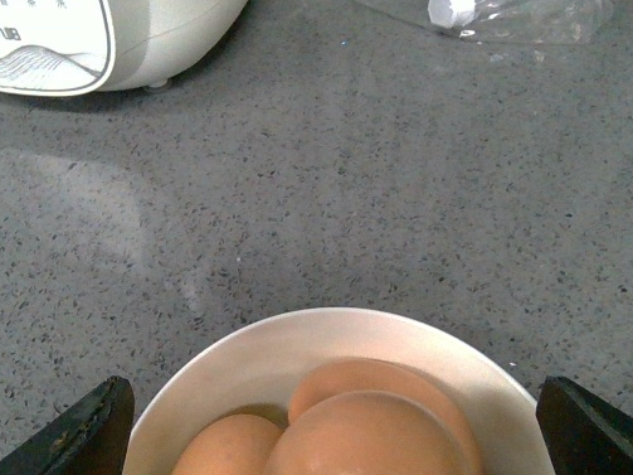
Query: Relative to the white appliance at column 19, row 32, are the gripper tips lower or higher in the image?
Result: lower
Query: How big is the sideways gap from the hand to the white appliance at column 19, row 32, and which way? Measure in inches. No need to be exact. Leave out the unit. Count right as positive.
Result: -5
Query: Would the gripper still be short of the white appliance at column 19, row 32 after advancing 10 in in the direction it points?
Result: no
